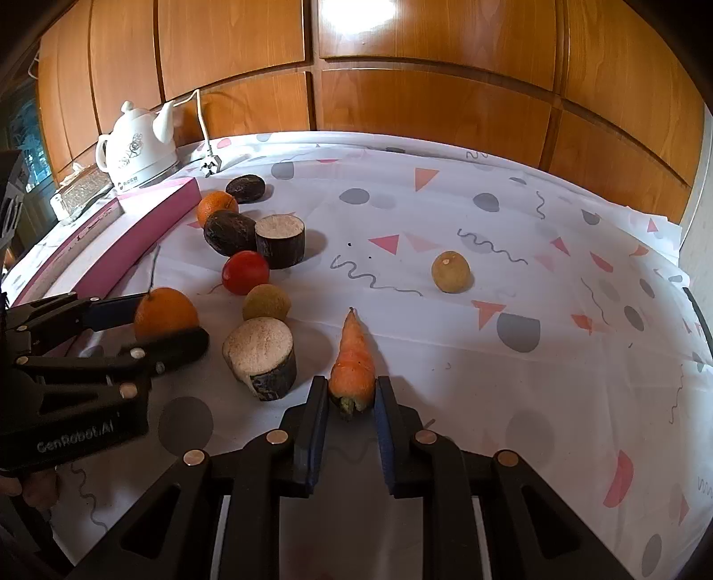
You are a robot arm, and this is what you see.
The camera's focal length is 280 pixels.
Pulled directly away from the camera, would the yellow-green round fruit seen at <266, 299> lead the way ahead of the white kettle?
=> no
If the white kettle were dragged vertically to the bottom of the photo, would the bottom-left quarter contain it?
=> yes
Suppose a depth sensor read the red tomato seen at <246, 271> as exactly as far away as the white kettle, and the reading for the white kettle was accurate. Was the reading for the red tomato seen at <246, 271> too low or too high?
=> too high
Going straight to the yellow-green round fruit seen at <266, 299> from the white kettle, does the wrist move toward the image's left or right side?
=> right
